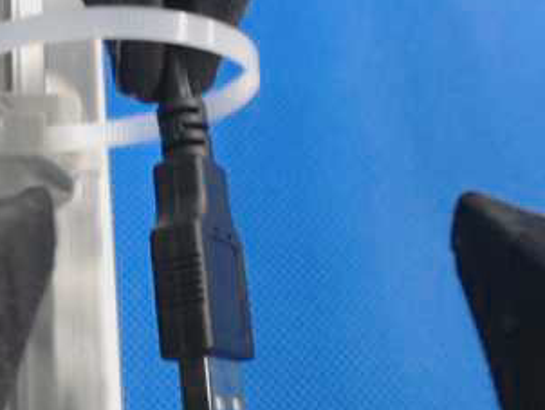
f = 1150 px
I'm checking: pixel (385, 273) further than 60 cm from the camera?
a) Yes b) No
b
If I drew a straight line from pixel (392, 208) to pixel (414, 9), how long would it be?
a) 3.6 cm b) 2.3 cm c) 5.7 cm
c
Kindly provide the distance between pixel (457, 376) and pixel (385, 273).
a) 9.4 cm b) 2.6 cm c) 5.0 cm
b
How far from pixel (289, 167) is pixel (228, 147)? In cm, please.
1.4 cm.
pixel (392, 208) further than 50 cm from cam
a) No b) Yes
a
